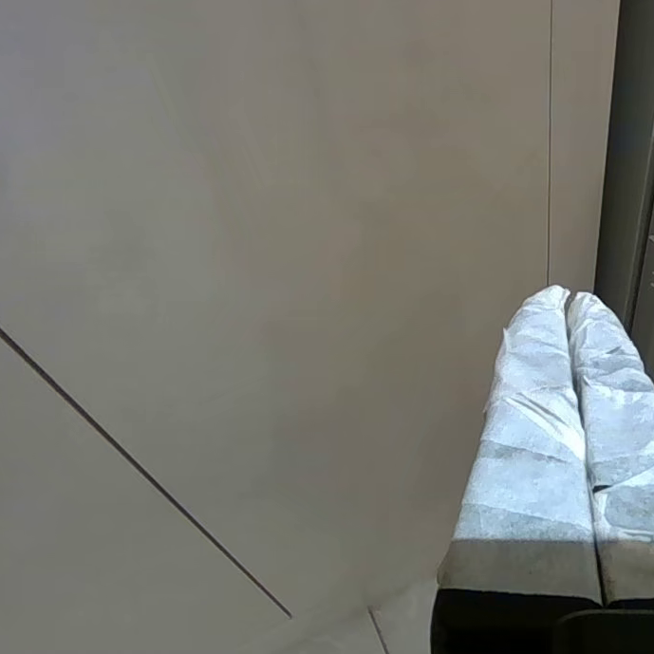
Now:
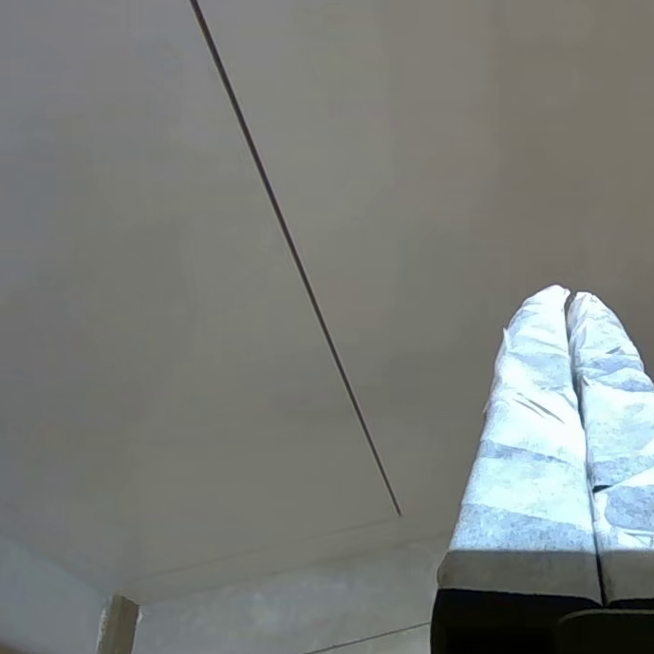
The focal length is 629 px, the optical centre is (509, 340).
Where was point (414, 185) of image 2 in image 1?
[189, 292]
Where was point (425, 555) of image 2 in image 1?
[331, 646]
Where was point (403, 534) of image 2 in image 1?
[300, 630]
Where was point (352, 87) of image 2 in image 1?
[68, 202]
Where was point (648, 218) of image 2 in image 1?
[474, 268]
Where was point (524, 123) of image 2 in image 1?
[303, 202]
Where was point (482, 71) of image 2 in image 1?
[233, 157]
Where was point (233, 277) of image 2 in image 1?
out of view
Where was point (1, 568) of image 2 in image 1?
out of view
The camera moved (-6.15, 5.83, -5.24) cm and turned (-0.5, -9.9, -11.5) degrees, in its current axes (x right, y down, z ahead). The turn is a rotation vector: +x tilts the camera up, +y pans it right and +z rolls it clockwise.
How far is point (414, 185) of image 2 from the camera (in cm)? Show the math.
In image 1: (189, 292)
Lens distortion: small
With the camera's turn undone = (189, 292) rotated by (0.5, 9.9, 11.5) degrees = (330, 242)
Disparity in x = 330 - 414 = -84 px
Pixels from centre = 330 - 509 = -179 px
Depth = (focal length × move right - pixels from centre × move ahead) / disparity = (629 × (-6.15) - (-179) × (-5.24)) / (-84) = (-3868.35 - 937.96) / (-84) = -4806.31 / (-84) = 57.2 cm
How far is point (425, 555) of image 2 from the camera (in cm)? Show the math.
In image 1: (331, 646)
Lens distortion: small
With the camera's turn undone = (331, 646) rotated by (0.5, 9.9, 11.5) degrees = (390, 598)
Disparity in y = 598 - 555 = 43 px
Pixels from centre = 598 - 340 = 258 px
Depth = (focal length × move down - pixels from centre × move ahead) / disparity = (629 × 5.83 - 258 × (-5.24)) / 43 = (3667.07 - (-1351.92)) / 43 = 5018.99 / 43 = 116.7 cm
